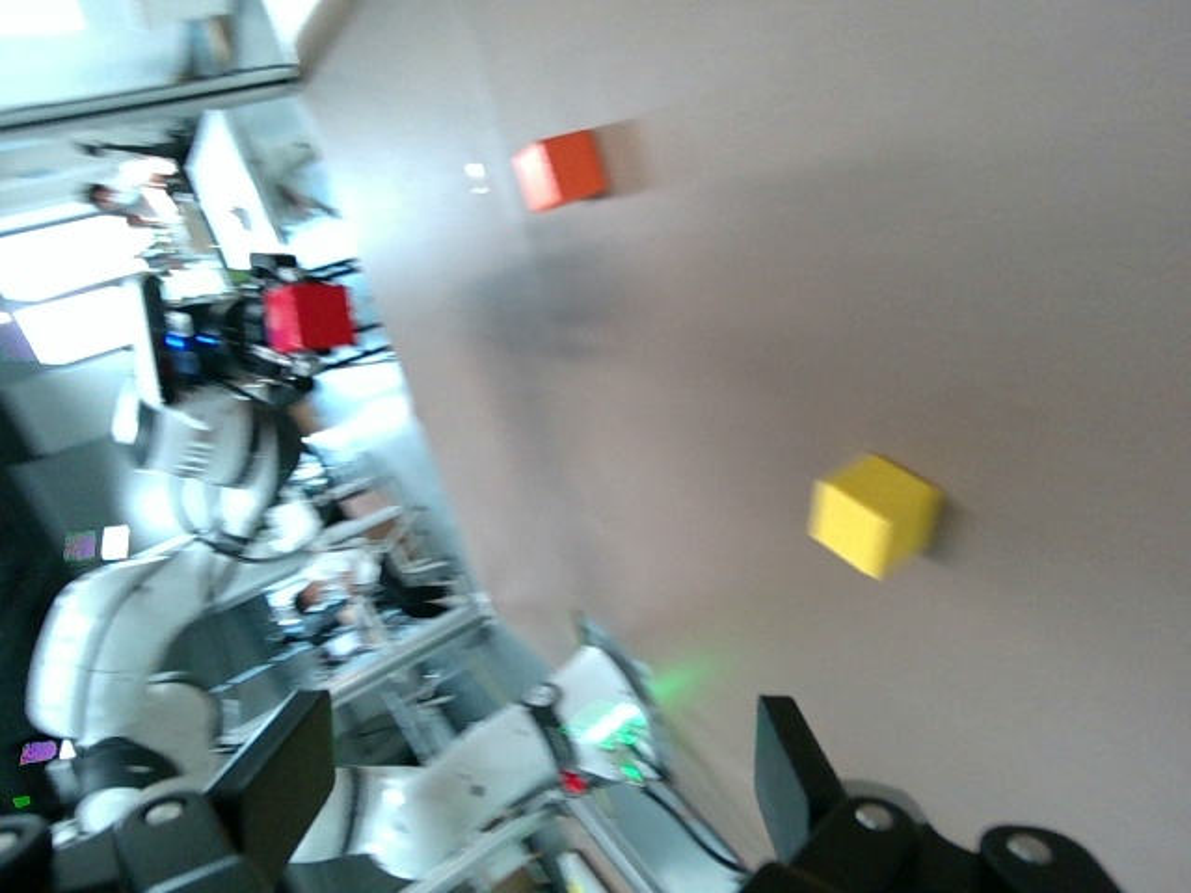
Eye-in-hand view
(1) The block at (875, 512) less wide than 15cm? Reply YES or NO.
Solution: YES.
